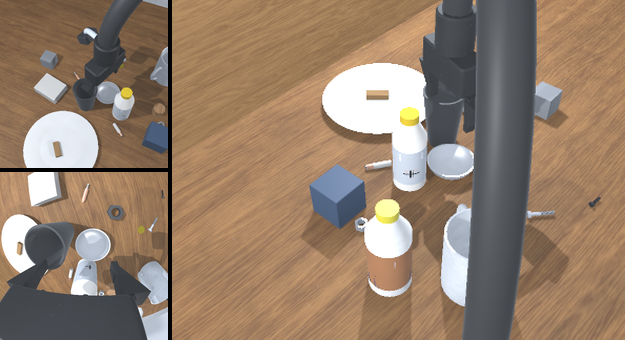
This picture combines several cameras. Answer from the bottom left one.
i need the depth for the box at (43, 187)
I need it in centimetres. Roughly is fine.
15 cm.
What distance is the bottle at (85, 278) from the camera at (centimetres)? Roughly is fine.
I'd estimate 18 cm.
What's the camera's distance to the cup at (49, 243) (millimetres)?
It's 190 mm away.
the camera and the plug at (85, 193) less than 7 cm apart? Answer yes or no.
No.
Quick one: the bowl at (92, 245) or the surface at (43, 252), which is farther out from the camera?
It's the bowl at (92, 245).
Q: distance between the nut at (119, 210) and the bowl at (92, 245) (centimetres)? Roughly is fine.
It's about 11 cm.
